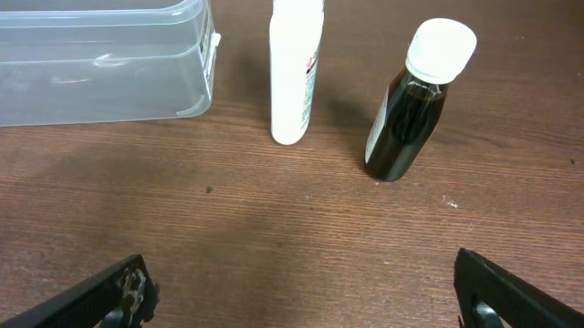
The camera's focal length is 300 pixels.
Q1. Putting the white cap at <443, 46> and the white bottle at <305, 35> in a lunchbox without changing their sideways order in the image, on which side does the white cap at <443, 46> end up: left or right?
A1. right

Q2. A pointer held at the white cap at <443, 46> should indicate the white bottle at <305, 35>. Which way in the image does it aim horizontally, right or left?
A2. left

